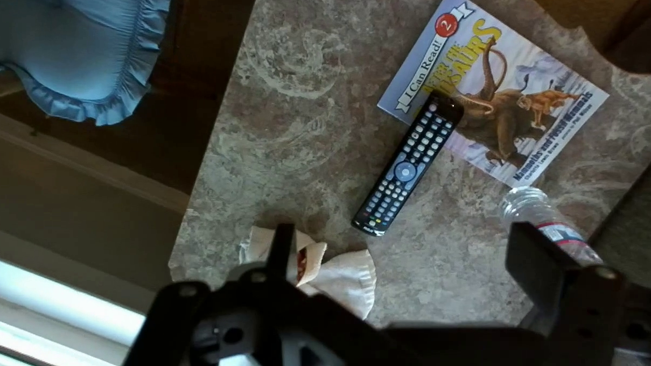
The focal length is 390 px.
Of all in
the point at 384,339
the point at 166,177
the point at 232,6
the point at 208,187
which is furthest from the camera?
the point at 166,177

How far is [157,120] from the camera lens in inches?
45.11

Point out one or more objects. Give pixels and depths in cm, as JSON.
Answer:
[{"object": "black remote control", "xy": [405, 171], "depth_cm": 49.3}, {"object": "stone-topped table", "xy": [285, 149], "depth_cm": 53.2}, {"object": "picture booklet", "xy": [521, 95], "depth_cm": 46.7}]

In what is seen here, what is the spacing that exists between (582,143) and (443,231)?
0.666 ft

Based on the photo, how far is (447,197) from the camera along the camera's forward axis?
534 mm

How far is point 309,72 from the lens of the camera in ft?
1.601

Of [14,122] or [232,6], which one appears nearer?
[232,6]

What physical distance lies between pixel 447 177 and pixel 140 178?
1.000m

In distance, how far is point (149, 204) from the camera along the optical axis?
1.124 metres

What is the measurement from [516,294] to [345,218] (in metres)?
0.278

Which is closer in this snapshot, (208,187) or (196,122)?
(208,187)

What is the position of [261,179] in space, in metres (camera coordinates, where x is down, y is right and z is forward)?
(-0.005, -0.089, 0.552)

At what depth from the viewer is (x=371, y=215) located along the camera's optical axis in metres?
0.525

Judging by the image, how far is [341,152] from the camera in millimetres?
525

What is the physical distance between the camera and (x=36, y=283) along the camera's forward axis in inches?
27.56

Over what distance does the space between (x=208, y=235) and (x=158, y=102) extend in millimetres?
682

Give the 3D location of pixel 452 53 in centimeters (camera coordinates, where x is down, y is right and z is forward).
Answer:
(-15.1, 14.7, 45.8)

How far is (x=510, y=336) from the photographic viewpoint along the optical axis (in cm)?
9.2
